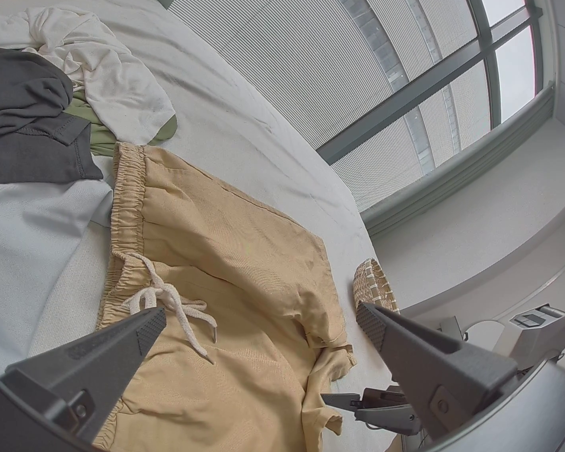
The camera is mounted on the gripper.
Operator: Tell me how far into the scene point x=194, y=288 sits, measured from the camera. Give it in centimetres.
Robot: around 19 cm
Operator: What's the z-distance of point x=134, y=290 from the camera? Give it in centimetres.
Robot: around 14 cm
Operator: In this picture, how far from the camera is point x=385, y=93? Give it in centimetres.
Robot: around 116 cm
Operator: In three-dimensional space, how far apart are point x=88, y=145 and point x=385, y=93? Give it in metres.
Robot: around 1.58 m
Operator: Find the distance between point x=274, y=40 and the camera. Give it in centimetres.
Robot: around 84 cm
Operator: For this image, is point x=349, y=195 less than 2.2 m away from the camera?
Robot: yes
